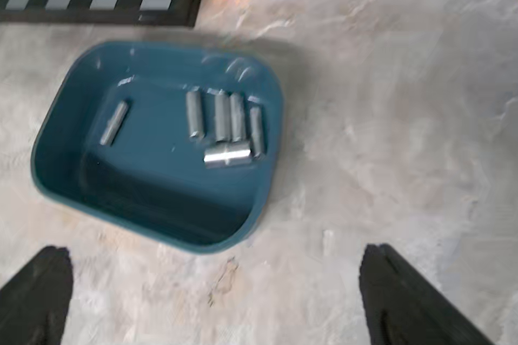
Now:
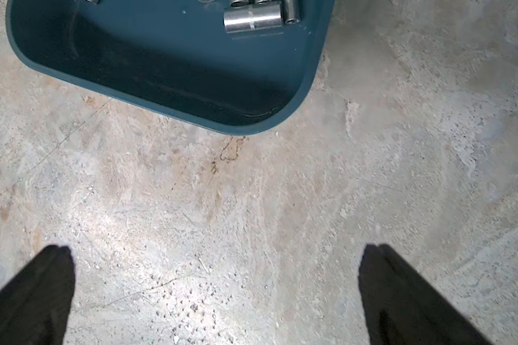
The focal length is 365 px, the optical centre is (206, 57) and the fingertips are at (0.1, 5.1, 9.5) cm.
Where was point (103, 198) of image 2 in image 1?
[108, 337]
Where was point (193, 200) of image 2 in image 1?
[192, 335]
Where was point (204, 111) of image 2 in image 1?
[187, 235]
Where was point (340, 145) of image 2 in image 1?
[321, 272]
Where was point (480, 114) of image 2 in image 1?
[437, 236]
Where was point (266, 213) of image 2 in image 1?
out of view
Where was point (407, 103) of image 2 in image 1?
[374, 228]
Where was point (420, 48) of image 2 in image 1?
[379, 177]
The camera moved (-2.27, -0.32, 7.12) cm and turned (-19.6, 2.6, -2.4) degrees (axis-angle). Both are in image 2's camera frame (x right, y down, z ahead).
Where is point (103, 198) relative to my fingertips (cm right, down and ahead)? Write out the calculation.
In image 1: (108, 337)
Lens distortion: small, but non-square pixels can throw off triangulation
Depth ≈ 30.3 cm
Right of the camera ≈ -8.6 cm
Down from the camera ≈ 10.9 cm
From the fingertips = (right, down, depth) - fingertips = (-8.6, 10.9, 30.3) - (0.1, 5.1, 9.5) = (-8.7, 5.8, 20.8) cm
Between the fingers? no
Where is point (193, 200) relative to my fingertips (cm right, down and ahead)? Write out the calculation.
In image 1: (192, 335)
Lens distortion: small, but non-square pixels can throw off triangulation
Depth ≈ 28.2 cm
Right of the camera ≈ -1.0 cm
Down from the camera ≈ 10.3 cm
From the fingertips = (right, down, depth) - fingertips = (-1.0, 10.3, 28.2) - (0.1, 5.1, 9.5) = (-1.1, 5.2, 18.7) cm
Between the fingers? no
